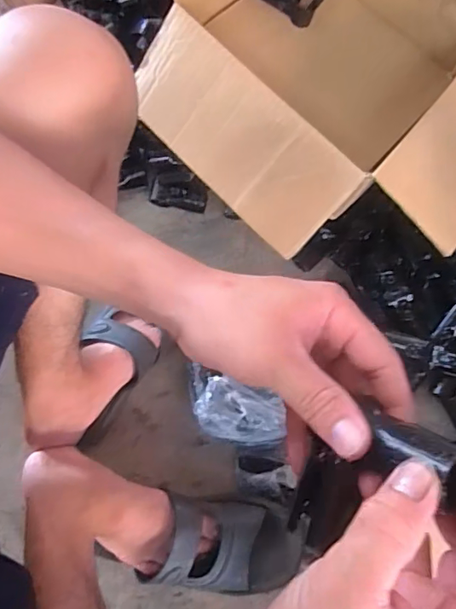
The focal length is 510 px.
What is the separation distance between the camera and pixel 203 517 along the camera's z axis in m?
0.632

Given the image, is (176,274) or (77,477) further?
(77,477)

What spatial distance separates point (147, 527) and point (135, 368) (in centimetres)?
18.3

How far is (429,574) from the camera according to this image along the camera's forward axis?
0.867ft

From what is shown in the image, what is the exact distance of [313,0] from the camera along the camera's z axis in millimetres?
698

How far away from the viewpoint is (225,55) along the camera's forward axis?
575 millimetres

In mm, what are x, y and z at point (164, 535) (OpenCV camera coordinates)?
(-73, 267, 622)

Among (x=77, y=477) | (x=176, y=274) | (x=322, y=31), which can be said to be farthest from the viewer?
(x=322, y=31)

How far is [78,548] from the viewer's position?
52.6cm

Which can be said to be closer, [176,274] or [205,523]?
[176,274]

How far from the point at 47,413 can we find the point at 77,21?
0.408 metres

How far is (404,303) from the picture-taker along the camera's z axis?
2.239 feet

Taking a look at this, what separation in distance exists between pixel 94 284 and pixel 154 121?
38.7cm

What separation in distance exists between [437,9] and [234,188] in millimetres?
369

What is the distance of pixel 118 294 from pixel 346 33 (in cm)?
59.8

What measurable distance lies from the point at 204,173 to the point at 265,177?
0.259 feet

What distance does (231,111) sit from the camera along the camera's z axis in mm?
590

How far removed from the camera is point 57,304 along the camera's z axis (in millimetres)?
486

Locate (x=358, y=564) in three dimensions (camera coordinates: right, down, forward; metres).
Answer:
(0.053, 0.104, 0.214)

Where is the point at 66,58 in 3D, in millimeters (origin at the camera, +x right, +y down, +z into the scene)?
(-115, -176, 356)

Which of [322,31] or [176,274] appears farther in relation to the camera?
[322,31]

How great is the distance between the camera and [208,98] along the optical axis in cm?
59.4

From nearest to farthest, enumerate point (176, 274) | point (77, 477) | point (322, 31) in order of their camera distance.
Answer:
point (176, 274), point (77, 477), point (322, 31)
